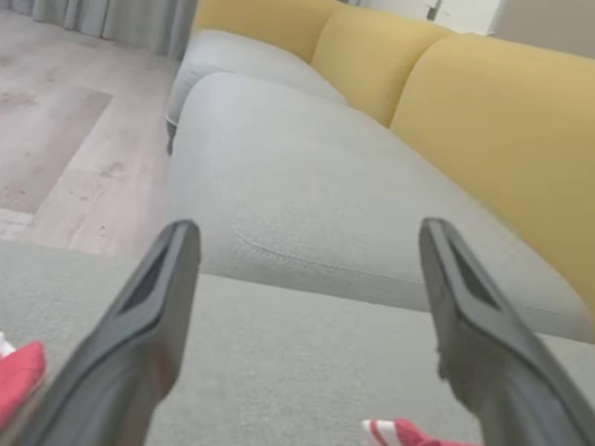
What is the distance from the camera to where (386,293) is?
0.631 meters

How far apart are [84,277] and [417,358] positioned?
236 mm

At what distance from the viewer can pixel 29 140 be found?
5.023ft

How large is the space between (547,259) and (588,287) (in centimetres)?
10.6

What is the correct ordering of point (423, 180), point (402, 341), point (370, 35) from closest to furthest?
point (402, 341) → point (423, 180) → point (370, 35)

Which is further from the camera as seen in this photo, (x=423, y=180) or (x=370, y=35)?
(x=370, y=35)

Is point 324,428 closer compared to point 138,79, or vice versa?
point 324,428

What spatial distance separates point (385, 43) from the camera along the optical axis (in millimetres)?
1856

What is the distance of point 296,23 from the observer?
8.823ft

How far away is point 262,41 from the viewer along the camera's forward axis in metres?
2.709

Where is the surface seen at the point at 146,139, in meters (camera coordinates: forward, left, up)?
(1.859, 0.510, 0.283)

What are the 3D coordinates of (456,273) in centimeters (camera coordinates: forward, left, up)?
(9.1, -2.6, -0.8)

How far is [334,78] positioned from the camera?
7.539ft

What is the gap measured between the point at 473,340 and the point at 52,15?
12.305 ft

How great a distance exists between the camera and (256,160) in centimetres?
80.5

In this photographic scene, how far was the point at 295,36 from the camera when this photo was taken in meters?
2.712

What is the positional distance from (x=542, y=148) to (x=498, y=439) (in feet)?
3.421

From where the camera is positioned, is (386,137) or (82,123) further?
(82,123)

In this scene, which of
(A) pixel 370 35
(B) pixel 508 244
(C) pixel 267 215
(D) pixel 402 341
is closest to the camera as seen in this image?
(D) pixel 402 341

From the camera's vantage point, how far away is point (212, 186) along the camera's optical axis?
73.3cm

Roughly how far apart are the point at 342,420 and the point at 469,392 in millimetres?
236

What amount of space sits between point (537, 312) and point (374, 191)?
0.272m

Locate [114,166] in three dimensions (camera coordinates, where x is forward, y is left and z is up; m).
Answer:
(1.559, 0.516, 0.160)
